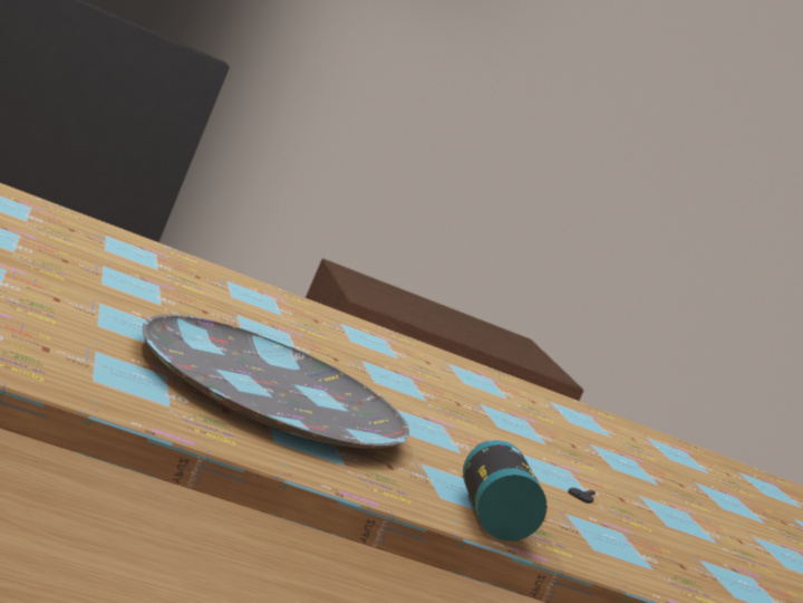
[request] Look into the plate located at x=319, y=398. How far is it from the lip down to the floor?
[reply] 0.5 inches
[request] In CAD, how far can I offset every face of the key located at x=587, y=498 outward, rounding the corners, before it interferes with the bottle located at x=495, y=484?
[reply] 5.4 inches
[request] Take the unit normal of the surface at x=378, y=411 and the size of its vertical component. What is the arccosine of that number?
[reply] 27°
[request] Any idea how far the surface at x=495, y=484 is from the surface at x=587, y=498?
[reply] 10.3 inches
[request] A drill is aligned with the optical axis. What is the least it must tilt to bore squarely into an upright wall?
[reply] 9°
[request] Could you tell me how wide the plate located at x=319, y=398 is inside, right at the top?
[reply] 9.8 inches
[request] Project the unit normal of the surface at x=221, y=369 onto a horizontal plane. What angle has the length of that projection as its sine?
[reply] 0°
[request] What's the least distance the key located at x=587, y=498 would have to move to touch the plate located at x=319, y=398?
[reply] 7.6 inches
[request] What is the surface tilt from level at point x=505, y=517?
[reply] 90°
